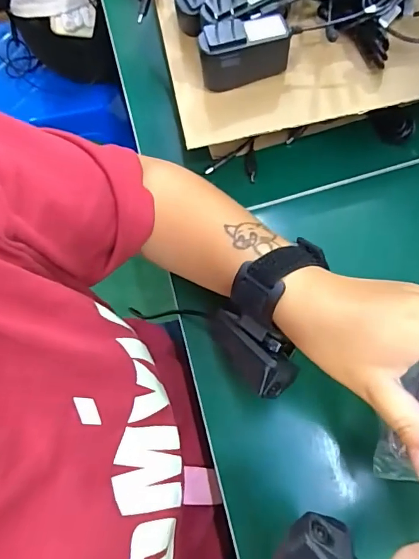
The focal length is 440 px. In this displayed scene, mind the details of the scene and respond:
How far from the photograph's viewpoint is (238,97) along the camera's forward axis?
1.245 feet

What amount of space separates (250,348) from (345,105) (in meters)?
0.224

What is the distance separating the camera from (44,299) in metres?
0.254

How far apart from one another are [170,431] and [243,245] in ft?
0.480

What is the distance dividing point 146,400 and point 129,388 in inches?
0.70

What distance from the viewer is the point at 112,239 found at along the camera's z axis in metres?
0.319

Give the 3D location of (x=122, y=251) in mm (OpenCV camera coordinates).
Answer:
(-65, -21, 336)

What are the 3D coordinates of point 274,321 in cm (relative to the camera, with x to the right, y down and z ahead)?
(4.0, 2.6, 26.5)

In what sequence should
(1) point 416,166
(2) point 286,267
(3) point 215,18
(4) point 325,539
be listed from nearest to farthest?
1. (4) point 325,539
2. (2) point 286,267
3. (3) point 215,18
4. (1) point 416,166

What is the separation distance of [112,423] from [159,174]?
0.604ft

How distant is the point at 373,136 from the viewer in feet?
1.365

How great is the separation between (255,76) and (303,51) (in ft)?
0.184

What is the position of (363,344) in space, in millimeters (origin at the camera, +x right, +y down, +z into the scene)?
(79, 33, 222)

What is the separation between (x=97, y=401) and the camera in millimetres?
269

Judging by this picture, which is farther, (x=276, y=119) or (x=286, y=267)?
(x=276, y=119)

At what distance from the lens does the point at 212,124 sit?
0.373 meters

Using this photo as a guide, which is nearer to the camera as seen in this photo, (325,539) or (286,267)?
(325,539)

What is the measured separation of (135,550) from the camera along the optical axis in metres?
0.262

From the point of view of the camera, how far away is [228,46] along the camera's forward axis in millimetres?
342

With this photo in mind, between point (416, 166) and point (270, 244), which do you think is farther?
point (416, 166)

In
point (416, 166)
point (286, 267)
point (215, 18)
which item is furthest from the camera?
point (416, 166)

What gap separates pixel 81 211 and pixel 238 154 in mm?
191

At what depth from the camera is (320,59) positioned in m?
0.384
